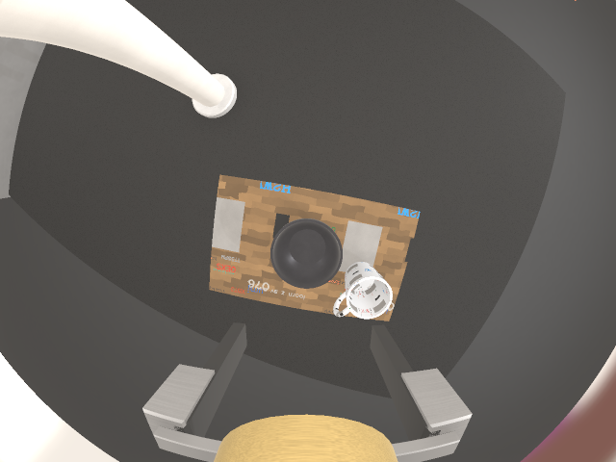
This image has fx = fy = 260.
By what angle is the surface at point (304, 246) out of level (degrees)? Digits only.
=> 0
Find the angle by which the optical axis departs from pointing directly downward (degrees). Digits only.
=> 12
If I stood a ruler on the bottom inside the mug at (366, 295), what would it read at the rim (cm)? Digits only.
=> 9.2
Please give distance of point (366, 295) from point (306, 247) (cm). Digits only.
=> 14.9
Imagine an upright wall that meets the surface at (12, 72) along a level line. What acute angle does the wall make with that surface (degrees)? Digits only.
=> 0
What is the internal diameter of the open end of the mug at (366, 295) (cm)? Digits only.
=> 7.0
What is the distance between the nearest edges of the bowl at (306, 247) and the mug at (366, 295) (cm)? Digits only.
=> 2.4
